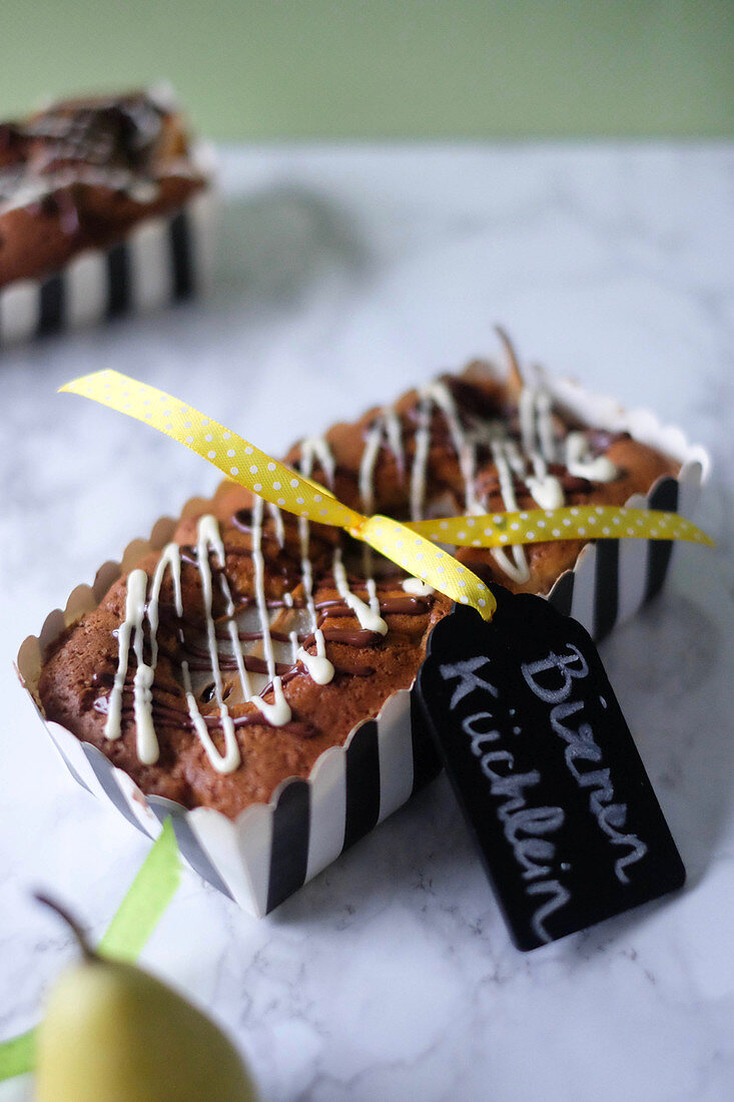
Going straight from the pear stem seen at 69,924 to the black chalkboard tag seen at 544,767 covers 13 centimeters.
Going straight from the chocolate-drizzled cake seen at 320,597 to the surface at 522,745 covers 8 centimeters.
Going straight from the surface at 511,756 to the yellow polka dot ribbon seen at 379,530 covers 8 centimeters.
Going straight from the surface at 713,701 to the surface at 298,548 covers 13 centimeters.
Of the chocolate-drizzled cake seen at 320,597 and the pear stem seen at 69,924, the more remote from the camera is the chocolate-drizzled cake.
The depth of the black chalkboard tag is 41 centimeters.
